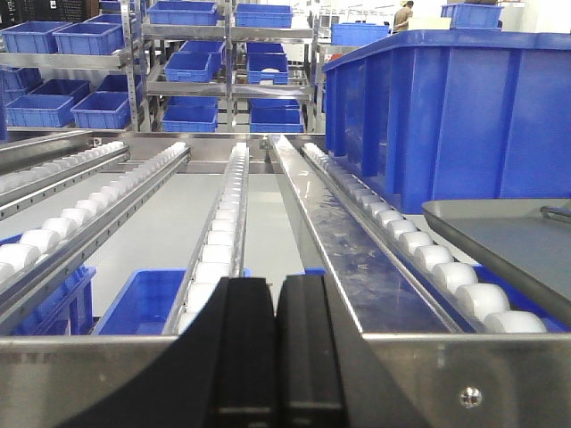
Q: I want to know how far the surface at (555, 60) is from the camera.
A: Approx. 400 mm.
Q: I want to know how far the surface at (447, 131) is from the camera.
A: Approx. 417 mm.
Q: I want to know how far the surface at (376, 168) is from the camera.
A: Approx. 546 mm.
